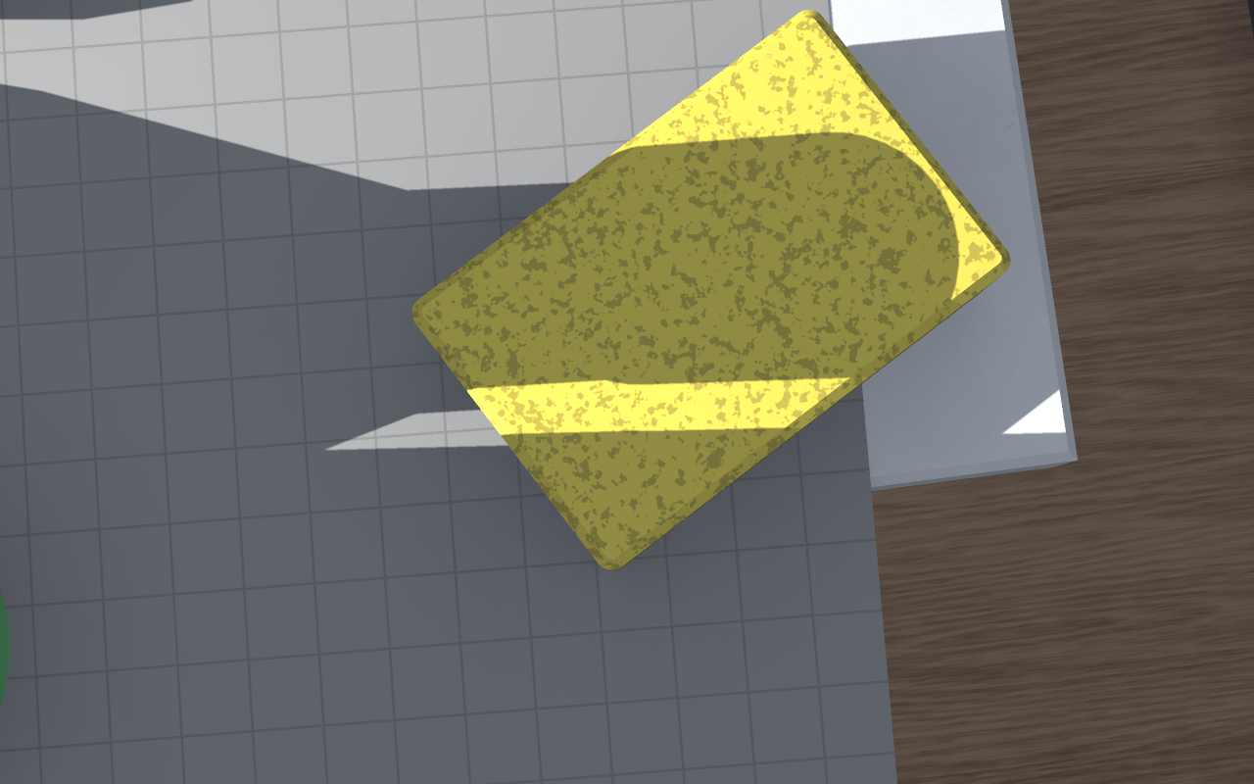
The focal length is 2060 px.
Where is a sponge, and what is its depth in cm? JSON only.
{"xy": [710, 289], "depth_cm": 38.5}
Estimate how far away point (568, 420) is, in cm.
38.3
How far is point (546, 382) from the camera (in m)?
0.384
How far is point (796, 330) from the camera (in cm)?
38.5
